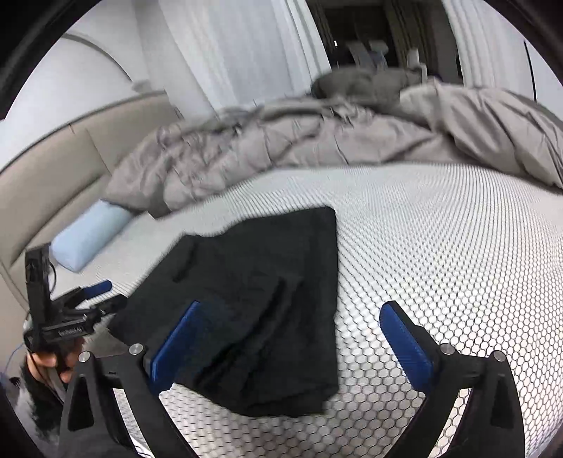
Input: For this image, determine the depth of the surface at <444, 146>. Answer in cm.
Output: 41.7 cm
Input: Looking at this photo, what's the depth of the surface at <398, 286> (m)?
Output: 0.208 m
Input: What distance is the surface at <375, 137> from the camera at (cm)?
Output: 50.7 cm
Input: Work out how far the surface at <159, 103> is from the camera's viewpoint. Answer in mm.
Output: 1296 mm
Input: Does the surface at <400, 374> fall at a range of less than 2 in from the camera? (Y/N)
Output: N
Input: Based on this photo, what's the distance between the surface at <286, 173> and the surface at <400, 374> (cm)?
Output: 57.7 cm
